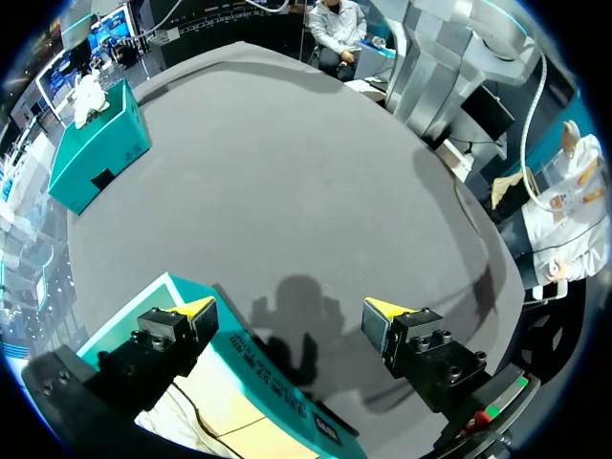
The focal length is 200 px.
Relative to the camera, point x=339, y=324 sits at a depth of 280 mm.
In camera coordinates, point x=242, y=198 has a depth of 346 mm.
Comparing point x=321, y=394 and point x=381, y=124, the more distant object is point x=381, y=124.
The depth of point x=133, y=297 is 260 mm.
